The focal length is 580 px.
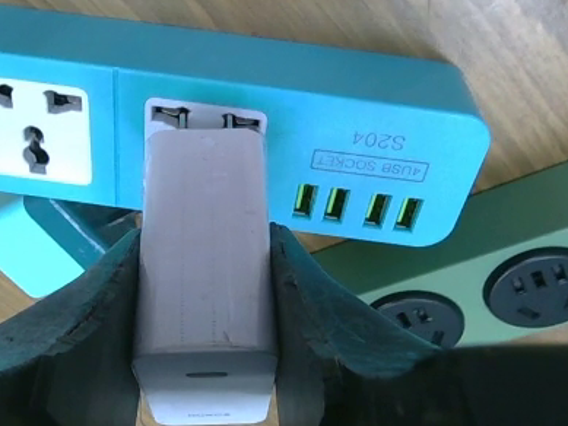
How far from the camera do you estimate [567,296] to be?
20.0 cm

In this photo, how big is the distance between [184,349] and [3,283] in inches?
6.74

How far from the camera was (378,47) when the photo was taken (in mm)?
173

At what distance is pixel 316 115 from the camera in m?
0.153

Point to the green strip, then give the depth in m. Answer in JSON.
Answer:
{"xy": [549, 261], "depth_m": 0.189}

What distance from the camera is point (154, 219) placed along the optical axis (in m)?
0.125

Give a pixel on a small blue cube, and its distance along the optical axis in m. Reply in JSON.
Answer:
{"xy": [31, 239], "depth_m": 0.190}

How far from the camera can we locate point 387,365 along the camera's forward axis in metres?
0.066

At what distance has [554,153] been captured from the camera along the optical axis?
0.652 ft

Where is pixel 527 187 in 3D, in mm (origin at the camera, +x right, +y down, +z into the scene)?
(81, -9, 200)

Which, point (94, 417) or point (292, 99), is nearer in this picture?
point (94, 417)

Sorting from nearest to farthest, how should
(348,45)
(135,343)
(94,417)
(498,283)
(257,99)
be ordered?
(94,417)
(135,343)
(257,99)
(348,45)
(498,283)

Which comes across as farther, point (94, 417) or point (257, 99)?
point (257, 99)

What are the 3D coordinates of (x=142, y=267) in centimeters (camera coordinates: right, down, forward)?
(-3.0, 1.2, 12.2)

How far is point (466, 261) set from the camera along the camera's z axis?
19.3cm

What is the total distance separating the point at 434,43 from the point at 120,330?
124mm

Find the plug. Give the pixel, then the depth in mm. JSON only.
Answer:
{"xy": [202, 321], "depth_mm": 113}

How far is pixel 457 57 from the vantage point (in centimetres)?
17.6

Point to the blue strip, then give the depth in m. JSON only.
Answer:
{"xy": [199, 124], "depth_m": 0.154}

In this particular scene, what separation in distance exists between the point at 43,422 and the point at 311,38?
136 mm

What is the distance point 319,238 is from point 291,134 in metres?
0.075
